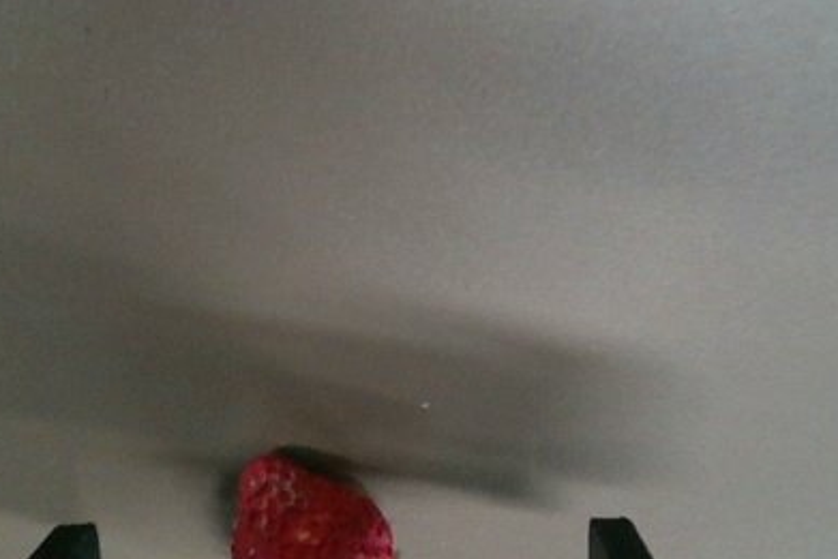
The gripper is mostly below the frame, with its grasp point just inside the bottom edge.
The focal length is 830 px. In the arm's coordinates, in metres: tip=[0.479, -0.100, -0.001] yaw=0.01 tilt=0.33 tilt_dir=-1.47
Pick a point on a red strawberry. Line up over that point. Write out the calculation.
Red strawberry: at (313, 553)
Going straight down, the gripper lands at: (347, 538)
Gap right in the image ≈ -0.005 m
Gap up in the image ≈ 0.007 m
Image right, in the arm's axes = (cos(yaw), sin(yaw)) = (cos(0.01), sin(0.01)) = (1.000, 0.010)
Image up, in the arm's axes = (-sin(yaw), cos(yaw)) = (-0.010, 1.000)
Move = gap right × image right + gap up × image up = -0.005 × (1.000, 0.010) + 0.007 × (-0.010, 1.000) = (-0.005, 0.007) m
Target = tip + move = (0.479, -0.100) + (-0.005, 0.007) = (0.474, -0.093) m
Length of the move = √((-0.005)² + 0.007²) = 0.009 m
Lined up already (within 0.02 m)? 0.009 < 0.02, so yes
